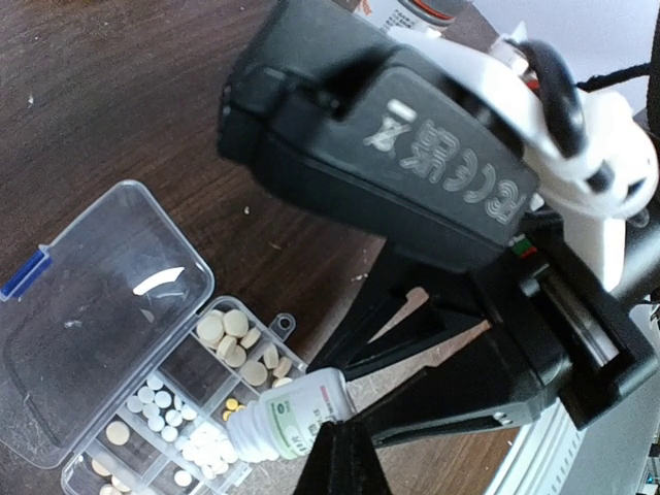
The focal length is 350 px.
Comparing the spot at x=529, y=400 and the spot at x=266, y=295, the more distant object is the spot at x=266, y=295.
With the spot at x=334, y=190 set to zero depth, the spot at x=147, y=215 sits at 12 centimeters.
Judging by eye, the spot at x=530, y=25 is 37 centimeters from the camera.
The spot at x=58, y=147 appears at a camera distance of 14 centimeters.
The spot at x=244, y=469 has a depth from the camera of 15 centimeters.
